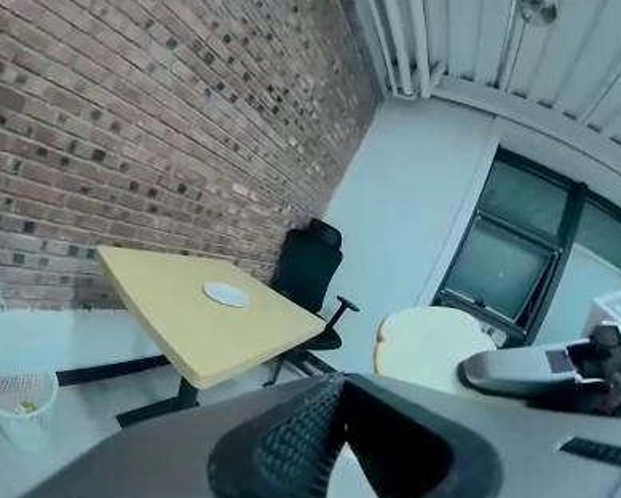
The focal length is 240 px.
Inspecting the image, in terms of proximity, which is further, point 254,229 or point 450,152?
point 450,152

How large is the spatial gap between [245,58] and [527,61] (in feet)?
6.83

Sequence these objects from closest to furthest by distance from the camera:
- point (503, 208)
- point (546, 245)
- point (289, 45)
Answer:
point (289, 45) → point (546, 245) → point (503, 208)

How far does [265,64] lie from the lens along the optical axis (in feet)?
3.50

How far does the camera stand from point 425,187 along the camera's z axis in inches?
73.32

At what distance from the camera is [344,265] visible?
6.789 feet

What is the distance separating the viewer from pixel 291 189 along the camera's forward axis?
1.69 metres

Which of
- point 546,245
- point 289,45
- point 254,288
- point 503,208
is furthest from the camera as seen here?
point 503,208

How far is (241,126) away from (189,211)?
0.50 meters

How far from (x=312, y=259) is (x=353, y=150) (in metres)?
1.09

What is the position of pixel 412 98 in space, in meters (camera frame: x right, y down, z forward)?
(0.901, -1.403, 1.877)

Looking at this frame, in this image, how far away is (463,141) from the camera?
5.809 ft

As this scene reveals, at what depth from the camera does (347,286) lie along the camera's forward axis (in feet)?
6.67

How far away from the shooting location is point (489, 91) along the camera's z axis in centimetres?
161.3

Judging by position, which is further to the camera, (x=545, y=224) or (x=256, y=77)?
(x=545, y=224)

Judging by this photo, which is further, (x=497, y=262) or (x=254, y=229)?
(x=497, y=262)

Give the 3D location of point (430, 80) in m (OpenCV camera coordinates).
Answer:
(1.008, -1.503, 1.705)

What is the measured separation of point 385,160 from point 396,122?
43.7 cm

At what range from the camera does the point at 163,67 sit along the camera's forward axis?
2.424 ft

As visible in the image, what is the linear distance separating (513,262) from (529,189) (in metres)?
0.80

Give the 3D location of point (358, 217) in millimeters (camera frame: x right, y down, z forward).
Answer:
(418, -276, 2077)

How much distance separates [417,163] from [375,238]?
30.44 inches

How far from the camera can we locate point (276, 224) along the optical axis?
5.649ft
